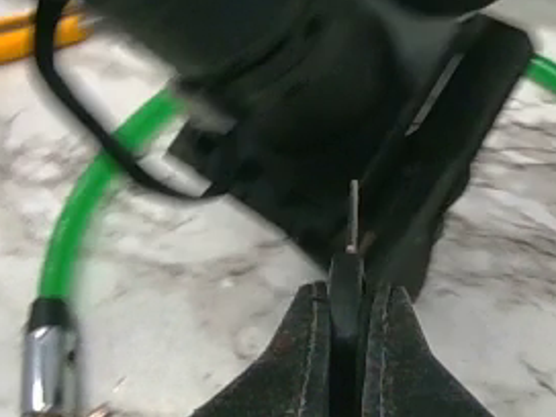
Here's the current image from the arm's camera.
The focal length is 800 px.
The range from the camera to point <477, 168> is 39.2 cm.
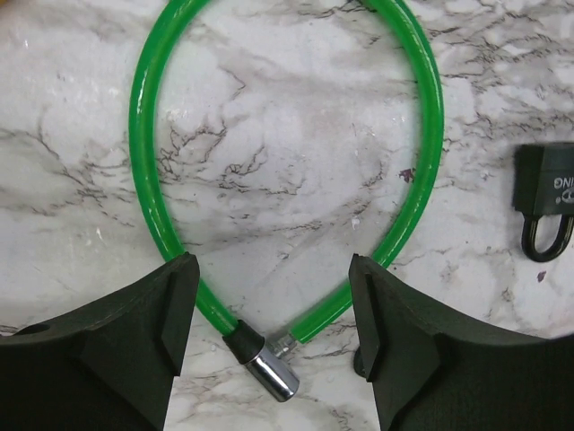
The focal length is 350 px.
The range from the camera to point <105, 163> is 19.2 cm.
